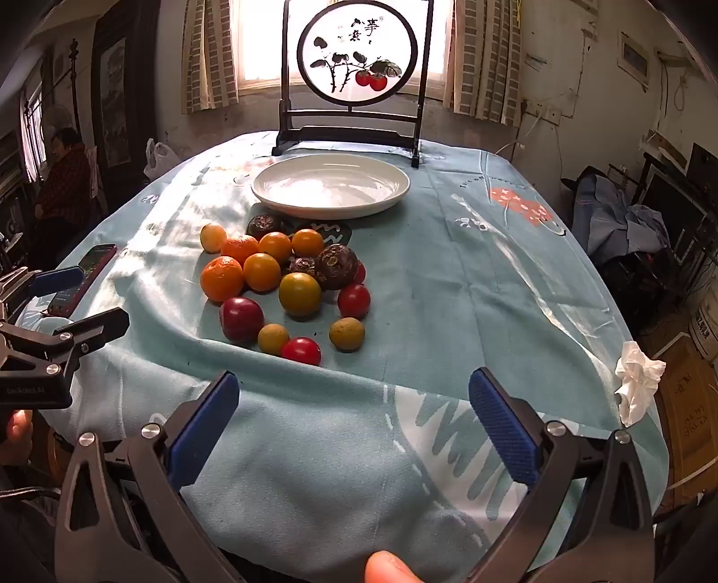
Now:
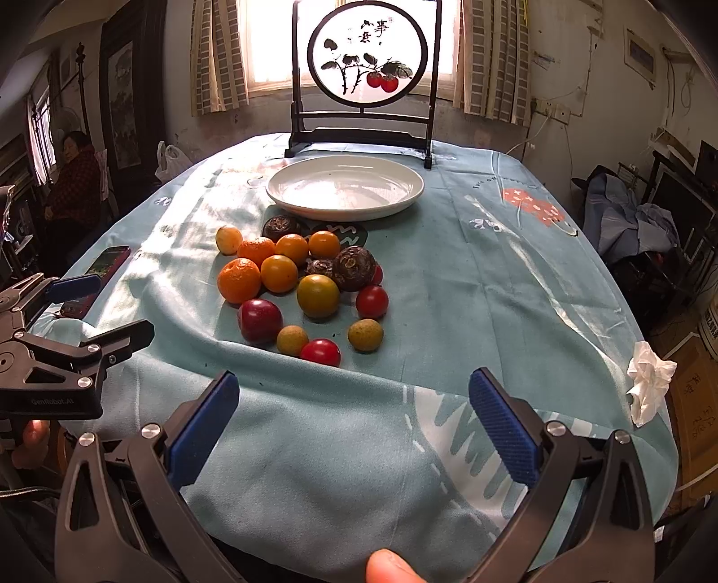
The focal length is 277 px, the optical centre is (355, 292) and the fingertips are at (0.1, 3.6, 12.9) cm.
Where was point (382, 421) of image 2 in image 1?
[363, 421]
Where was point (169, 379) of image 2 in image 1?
[152, 378]
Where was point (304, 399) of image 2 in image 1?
[284, 398]
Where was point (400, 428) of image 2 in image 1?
[381, 428]
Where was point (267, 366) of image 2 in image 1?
[248, 365]
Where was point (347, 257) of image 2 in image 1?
[329, 255]
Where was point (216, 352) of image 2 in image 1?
[198, 350]
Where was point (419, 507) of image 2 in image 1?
[401, 508]
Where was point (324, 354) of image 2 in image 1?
[305, 353]
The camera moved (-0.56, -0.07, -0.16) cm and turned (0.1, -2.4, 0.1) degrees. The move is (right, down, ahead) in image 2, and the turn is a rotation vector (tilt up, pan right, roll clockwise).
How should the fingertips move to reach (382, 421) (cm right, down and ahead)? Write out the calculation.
Match in image 1: (363, 421)
Lens distortion: small
With the camera's turn undone = (363, 421) rotated by (-0.1, 2.4, -0.1) degrees = (375, 422)
Parallax in x = 375 − 382 = -7 px, too small to triangulate
Estimated depth ≈ 16.2 cm
Right of the camera ≈ 1.7 cm
Down from the camera ≈ 8.2 cm
Offset = (right, down, depth) − fingertips = (1.7, 8.2, 16.2) − (0.1, 3.6, 12.9) = (1.6, 4.6, 3.3) cm
Would closing now pinch that exact spot? no
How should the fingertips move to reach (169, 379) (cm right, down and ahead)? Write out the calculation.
Match in image 1: (152, 378)
Lens distortion: too large to triangulate
Estimated depth ≈ 17.3 cm
Right of the camera ≈ -14.5 cm
Down from the camera ≈ 6.8 cm
Offset = (right, down, depth) − fingertips = (-14.5, 6.8, 17.3) − (0.1, 3.6, 12.9) = (-14.6, 3.2, 4.4) cm
Would closing now pinch that exact spot? no
